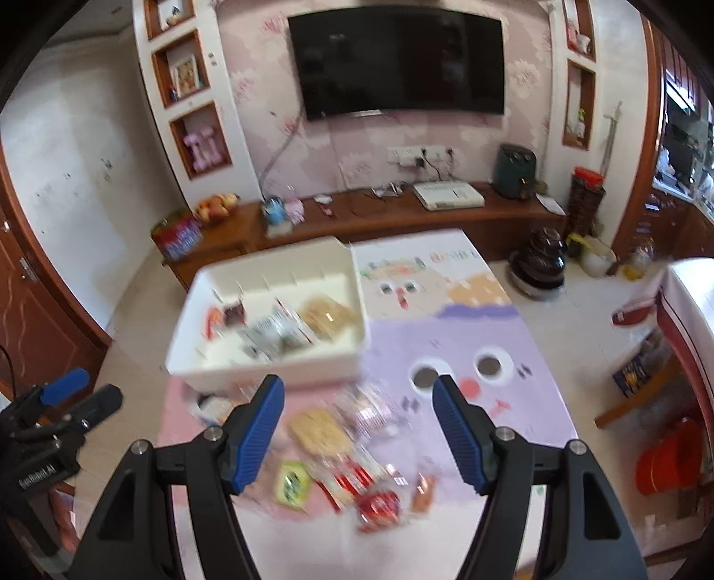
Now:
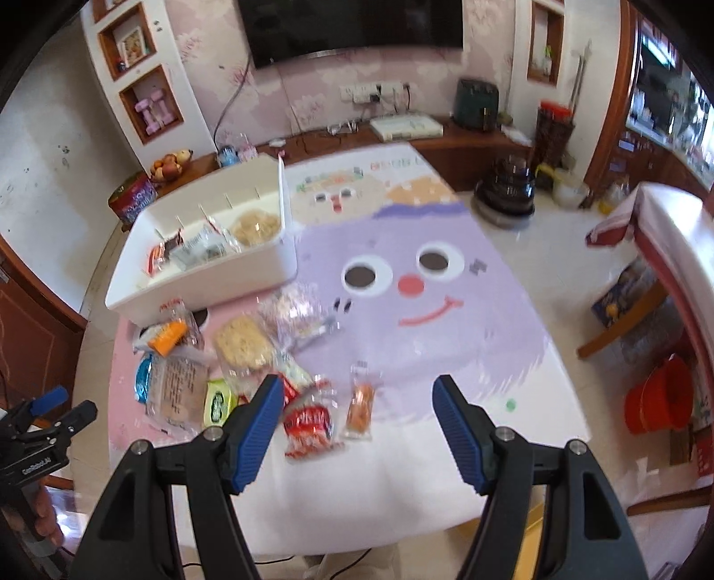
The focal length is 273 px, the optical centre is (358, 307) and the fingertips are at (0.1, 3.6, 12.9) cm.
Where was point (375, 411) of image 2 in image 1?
[436, 497]
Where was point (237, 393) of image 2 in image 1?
[316, 479]
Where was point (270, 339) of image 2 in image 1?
[347, 434]
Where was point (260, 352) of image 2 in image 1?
[341, 447]
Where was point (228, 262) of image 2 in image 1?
[312, 363]
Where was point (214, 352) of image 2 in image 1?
[287, 435]
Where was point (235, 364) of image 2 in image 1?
[316, 455]
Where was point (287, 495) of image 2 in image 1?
[354, 561]
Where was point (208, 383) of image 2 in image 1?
[283, 464]
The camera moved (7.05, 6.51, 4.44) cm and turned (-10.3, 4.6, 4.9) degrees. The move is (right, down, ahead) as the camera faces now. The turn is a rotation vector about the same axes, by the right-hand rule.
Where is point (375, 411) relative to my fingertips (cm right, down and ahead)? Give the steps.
In image 1: (436, 497)
Lens distortion: too large to triangulate
Depth ≈ 26.5 cm
Right of the camera ≈ 1.8 cm
Down from the camera ≈ 10.7 cm
Offset = (right, down, depth) − fingertips = (1.8, 10.7, 26.5) − (0.1, 3.6, 12.9) = (1.7, 7.1, 13.6) cm
Would the fingertips close on that exact spot? no
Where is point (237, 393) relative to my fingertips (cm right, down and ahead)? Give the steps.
In image 1: (316, 479)
Lens distortion: too large to triangulate
Depth ≈ 26.0 cm
Right of the camera ≈ -12.8 cm
Down from the camera ≈ 9.2 cm
Offset = (right, down, depth) − fingertips = (-12.8, 9.2, 26.0) − (0.1, 3.6, 12.9) = (-12.9, 5.6, 13.1) cm
Would the fingertips close on that exact spot? no
